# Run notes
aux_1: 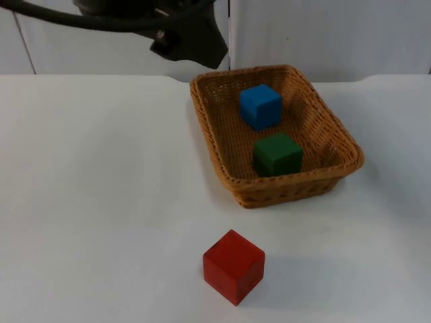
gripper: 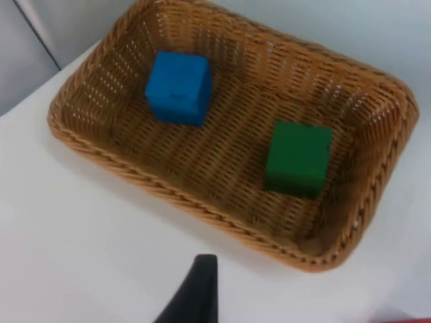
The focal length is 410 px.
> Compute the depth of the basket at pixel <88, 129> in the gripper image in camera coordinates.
The basket at pixel <88, 129> in the gripper image sits 40.6 cm from the camera.
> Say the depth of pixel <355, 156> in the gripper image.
As far as I can tell, pixel <355, 156> in the gripper image is 39.4 cm from the camera.
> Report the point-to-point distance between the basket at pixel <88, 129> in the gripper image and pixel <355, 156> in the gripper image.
Measured in 3D, the distance from the basket at pixel <88, 129> in the gripper image to pixel <355, 156> in the gripper image is 25.9 cm.
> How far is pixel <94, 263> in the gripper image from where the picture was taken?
Relative to the camera, pixel <94, 263> in the gripper image sits at a depth of 38.8 cm.
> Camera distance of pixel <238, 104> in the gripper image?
The distance from the camera to pixel <238, 104> in the gripper image comes out to 43.4 cm.
